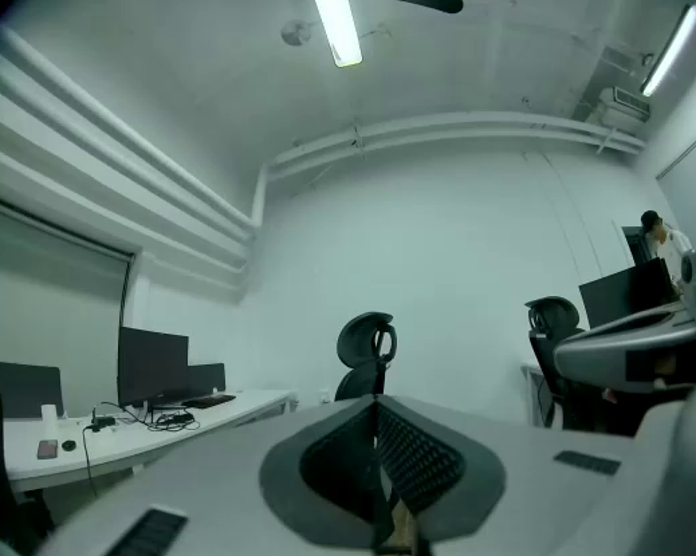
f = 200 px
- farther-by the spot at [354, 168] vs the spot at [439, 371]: 0.7 m.
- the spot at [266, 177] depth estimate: 1.8 m.
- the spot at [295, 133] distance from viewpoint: 1.8 m.
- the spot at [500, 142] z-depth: 1.6 m.
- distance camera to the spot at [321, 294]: 1.8 m.
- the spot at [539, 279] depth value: 1.2 m.
